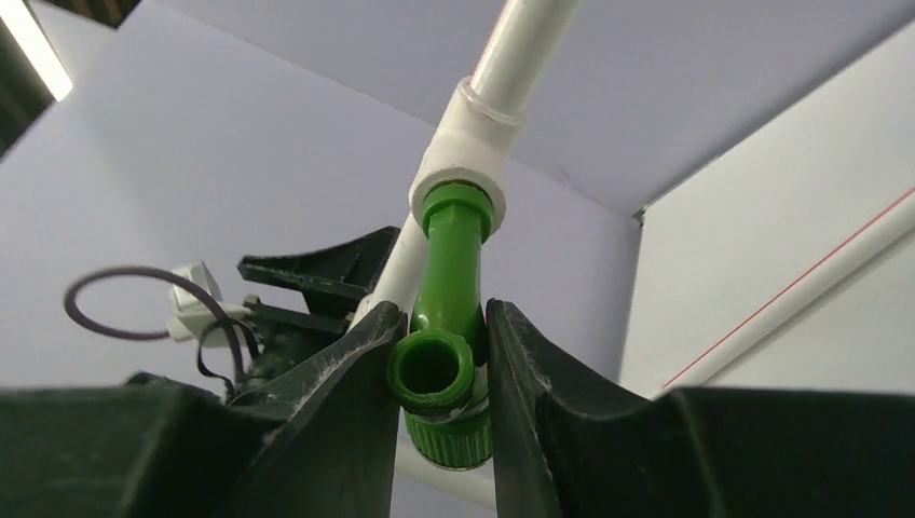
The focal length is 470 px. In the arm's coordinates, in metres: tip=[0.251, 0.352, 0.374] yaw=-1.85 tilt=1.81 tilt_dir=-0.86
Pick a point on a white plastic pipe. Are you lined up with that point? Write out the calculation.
White plastic pipe: pixel (890, 223)
Going straight down, the gripper lands: right of the image
Offset right in the image: about 0.139 m (as if seen from straight overhead; perspective puts the point's pixel left of the landing spot)
Offset up in the image: about 0.240 m
Image right, in the arm's axes = (cos(yaw), sin(yaw)) = (cos(-1.85), sin(-1.85)) = (-0.276, -0.961)
Image up, in the arm's axes = (-sin(yaw), cos(yaw)) = (0.961, -0.276)
Move = offset right * image right + offset up * image up = 0.139 * (-0.276, -0.961) + 0.240 * (0.961, -0.276) = (0.192, -0.200) m
New position = tip + move = (0.251, 0.352) + (0.192, -0.200) = (0.443, 0.152) m
Distance to move = sqrt(0.192^2 + (-0.200)^2) = 0.277 m
Lined up (within 0.02 m)? 0.277 >= 0.02, so no
